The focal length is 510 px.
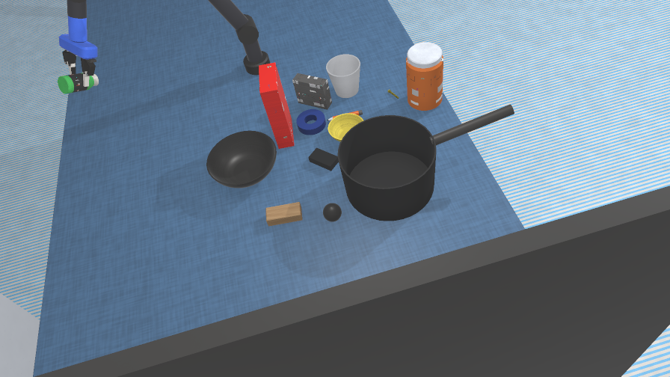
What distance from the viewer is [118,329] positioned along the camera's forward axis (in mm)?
1006

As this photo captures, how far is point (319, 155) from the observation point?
118.7cm

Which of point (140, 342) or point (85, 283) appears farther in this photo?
point (85, 283)

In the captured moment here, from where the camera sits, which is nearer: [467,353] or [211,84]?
[467,353]

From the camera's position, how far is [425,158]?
1.124m

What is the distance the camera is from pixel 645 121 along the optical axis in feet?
7.026

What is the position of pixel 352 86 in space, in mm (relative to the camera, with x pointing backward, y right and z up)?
(-1288, 44, 257)

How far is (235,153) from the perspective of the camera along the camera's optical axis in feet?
4.052

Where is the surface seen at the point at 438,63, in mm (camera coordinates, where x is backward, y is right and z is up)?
(-1153, 234, 281)

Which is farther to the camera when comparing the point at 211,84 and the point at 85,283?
the point at 211,84

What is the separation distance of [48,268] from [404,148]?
83.3 cm

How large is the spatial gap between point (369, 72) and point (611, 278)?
982mm

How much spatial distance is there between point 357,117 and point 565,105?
142.1 cm

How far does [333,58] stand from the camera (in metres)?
1.298

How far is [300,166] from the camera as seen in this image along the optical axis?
119.9 cm

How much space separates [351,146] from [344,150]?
33 mm

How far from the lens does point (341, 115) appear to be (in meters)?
1.241

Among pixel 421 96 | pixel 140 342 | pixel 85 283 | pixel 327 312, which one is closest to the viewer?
pixel 327 312

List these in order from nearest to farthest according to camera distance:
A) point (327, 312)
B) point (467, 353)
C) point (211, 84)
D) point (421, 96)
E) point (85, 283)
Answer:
point (327, 312) → point (467, 353) → point (85, 283) → point (421, 96) → point (211, 84)

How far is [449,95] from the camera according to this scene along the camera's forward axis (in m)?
2.402

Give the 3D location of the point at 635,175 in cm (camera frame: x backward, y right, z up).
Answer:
(-198.8, 116.8, 5.1)

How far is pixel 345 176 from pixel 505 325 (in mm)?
564

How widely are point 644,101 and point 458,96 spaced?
0.781 m
